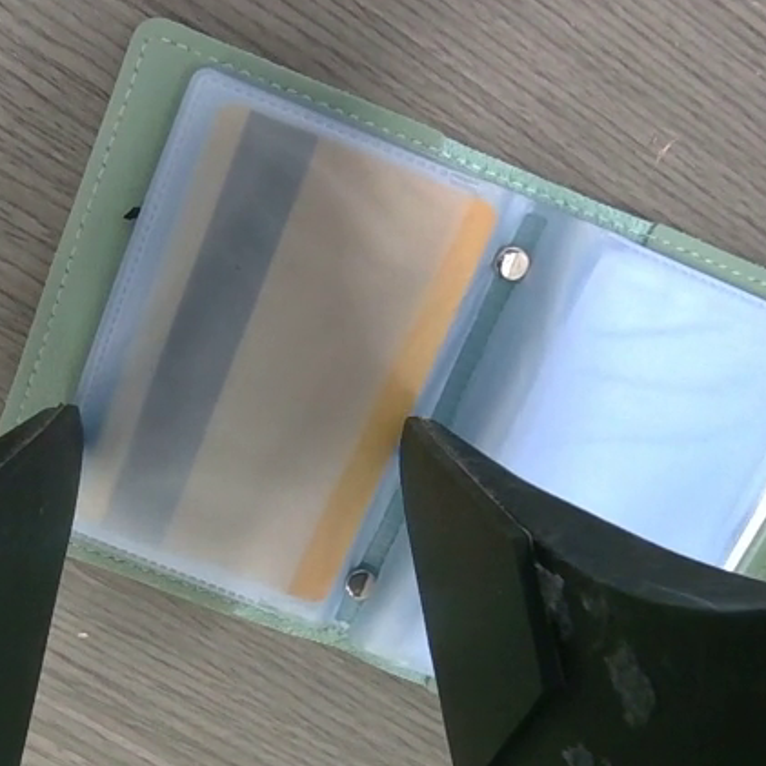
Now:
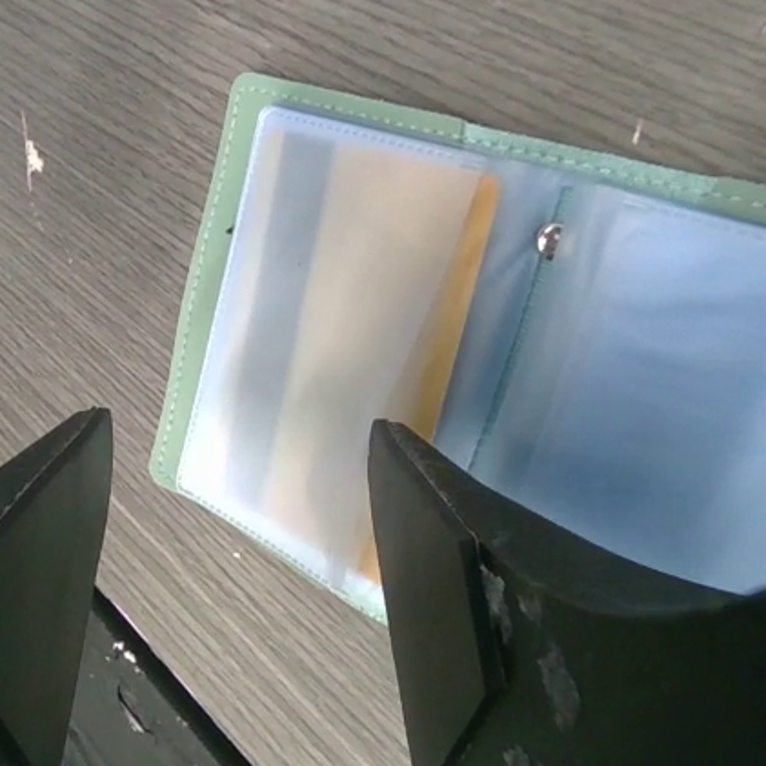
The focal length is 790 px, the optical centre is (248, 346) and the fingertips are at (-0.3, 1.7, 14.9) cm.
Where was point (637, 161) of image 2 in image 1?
[589, 198]
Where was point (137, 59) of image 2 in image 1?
out of view
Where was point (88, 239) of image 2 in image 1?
out of view
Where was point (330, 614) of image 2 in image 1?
[216, 673]
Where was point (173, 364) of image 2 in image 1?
[12, 395]
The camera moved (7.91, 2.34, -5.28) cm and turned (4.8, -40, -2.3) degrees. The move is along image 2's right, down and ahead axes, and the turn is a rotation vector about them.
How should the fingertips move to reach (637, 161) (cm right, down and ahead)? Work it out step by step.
Same point in image 1: (589, 198)
Lens distortion: small
Without the rotation = (589, 198) rotated by (-4.8, 40, 2.3) degrees = (1810, 199)
Shift in x = 1810 - 637 = 1173 px
Pixels from centre = 1810 - 248 = 1562 px
Depth = (focal length * move right - pixels from centre * move ahead) / shift = (790 * 7.91 - 1562 * (-5.28)) / 1173 = (6248.9 - (-8247.36)) / 1173 = 14496.26 / 1173 = 12.4 cm
Right of the camera = (x - centre x) * depth / focal length = (637 - 248) * 12.4 / 790 = 6.1 cm
Down from the camera = (y - centre y) * depth / focal length = (161 - 346) * 12.4 / 790 = -2.9 cm
From the fingertips = (right, down, depth) - fingertips = (6.1, -2.9, 12.4) - (-0.3, 1.7, 14.9) = (6.4, -4.6, -2.5) cm
Is that point where the fingertips would close? no
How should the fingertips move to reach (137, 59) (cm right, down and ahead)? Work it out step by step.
Same point in image 1: out of view, so can't triangulate
Depth by eye: about 20.3 cm
Right of the camera = (x - centre x) * depth / focal length = (137 - 248) * 20.3 / 790 = -2.9 cm
Down from the camera = (y - centre y) * depth / focal length = (59 - 346) * 20.3 / 790 = -7.4 cm
From the fingertips = (right, down, depth) - fingertips = (-2.9, -7.4, 20.3) - (-0.3, 1.7, 14.9) = (-2.6, -9.1, 5.4) cm
Is that point where the fingertips would close? no
